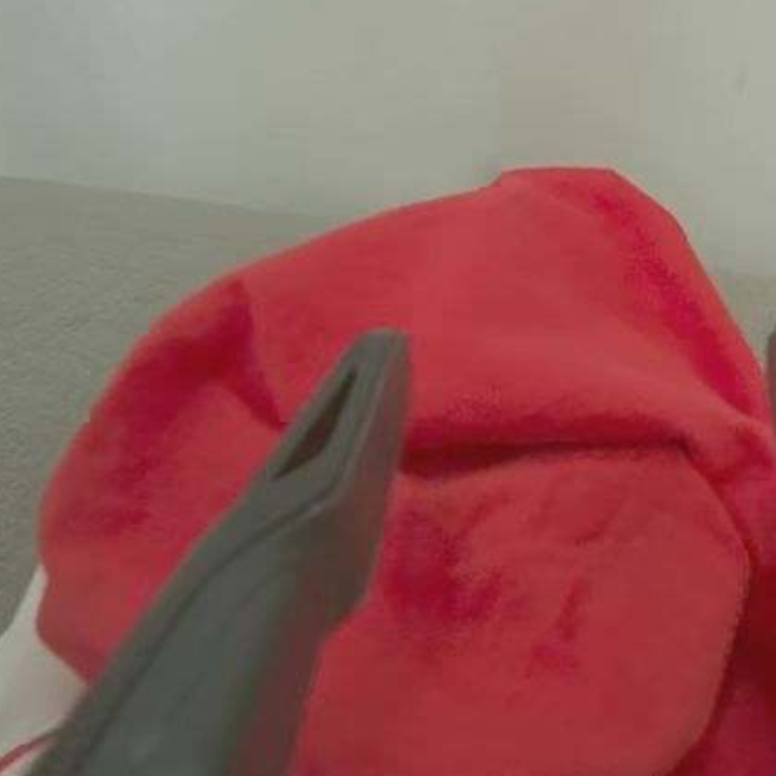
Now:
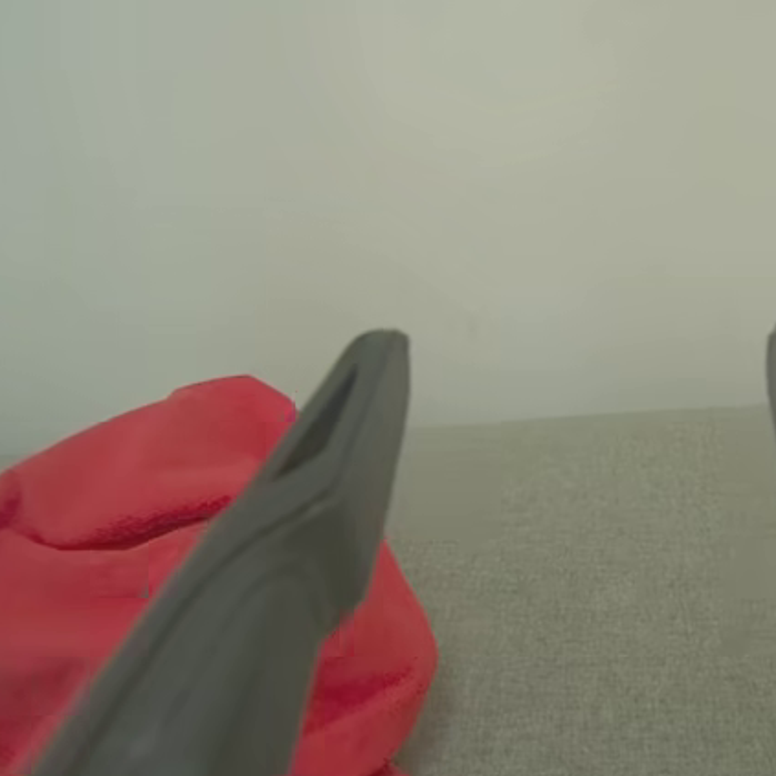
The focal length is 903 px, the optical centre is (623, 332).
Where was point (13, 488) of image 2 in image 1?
[236, 310]
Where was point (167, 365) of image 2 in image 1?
[438, 133]
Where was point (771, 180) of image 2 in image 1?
out of view
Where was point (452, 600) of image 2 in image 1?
out of view
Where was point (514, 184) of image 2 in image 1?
out of view
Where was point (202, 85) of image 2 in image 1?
out of view
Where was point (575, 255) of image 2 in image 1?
out of view
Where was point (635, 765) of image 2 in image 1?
out of view
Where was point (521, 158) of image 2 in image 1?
out of view
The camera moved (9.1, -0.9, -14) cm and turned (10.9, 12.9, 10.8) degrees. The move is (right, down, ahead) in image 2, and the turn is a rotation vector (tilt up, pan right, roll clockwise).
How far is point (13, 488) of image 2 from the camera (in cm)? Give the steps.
In image 1: (236, 310)
Lens distortion: too large to triangulate
Depth by eye ≈ 26.4 cm
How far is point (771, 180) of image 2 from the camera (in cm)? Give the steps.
In image 1: out of view, so can't triangulate
Depth by eye ≈ 59.9 cm
